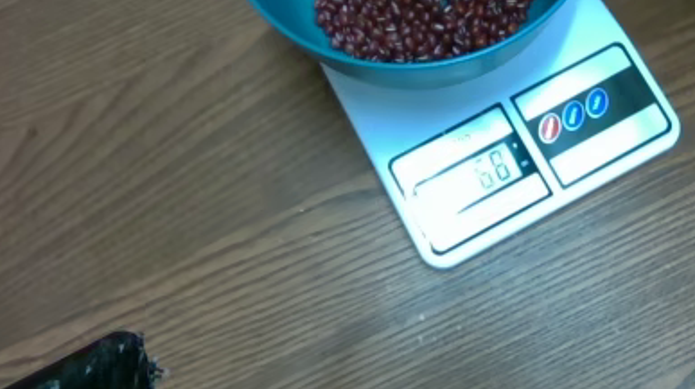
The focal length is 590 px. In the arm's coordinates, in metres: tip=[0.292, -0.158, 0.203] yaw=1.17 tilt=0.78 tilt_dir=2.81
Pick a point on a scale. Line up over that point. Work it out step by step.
Scale: at (579, 144)
Spot straight below the gripper: (458, 357)
Offset right in the picture ~ 0.064 m
Offset up in the picture ~ 0.106 m
Picture right, in the arm's axes = (cos(yaw), sin(yaw)) = (cos(1.17), sin(1.17)) = (0.390, 0.921)
Picture up, in the arm's axes = (-sin(yaw), cos(yaw)) = (-0.921, 0.390)
Move = offset right * picture right + offset up * picture up = 0.064 * (0.390, 0.921) + 0.106 * (-0.921, 0.390) = (-0.073, 0.100) m
Target = tip + move = (0.292, -0.158) + (-0.073, 0.100) = (0.219, -0.058) m
Length of the move = sqrt((-0.073)**2 + 0.100**2) = 0.124 m
Already lined up (within 0.02 m)? 0.124 >= 0.02, so no
